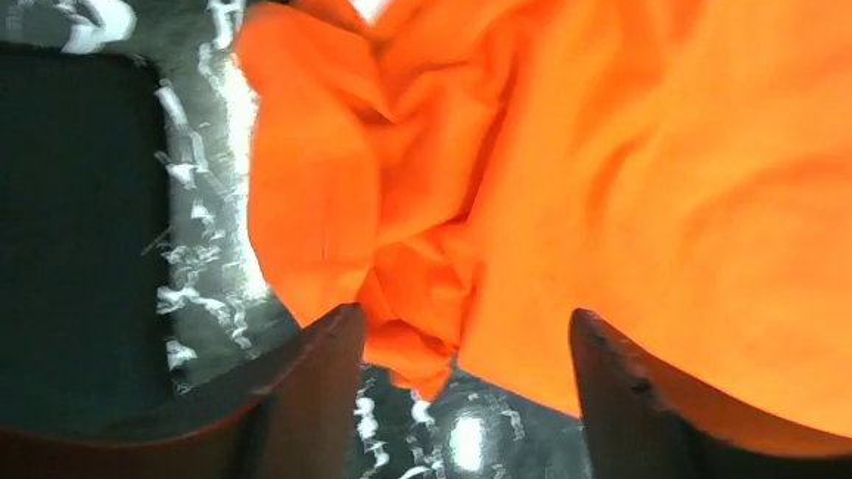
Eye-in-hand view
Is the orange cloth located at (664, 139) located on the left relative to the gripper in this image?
no
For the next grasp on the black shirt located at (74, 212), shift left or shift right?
left
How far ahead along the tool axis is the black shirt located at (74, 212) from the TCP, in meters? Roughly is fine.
0.09m
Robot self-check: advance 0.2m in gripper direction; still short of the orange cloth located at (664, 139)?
no
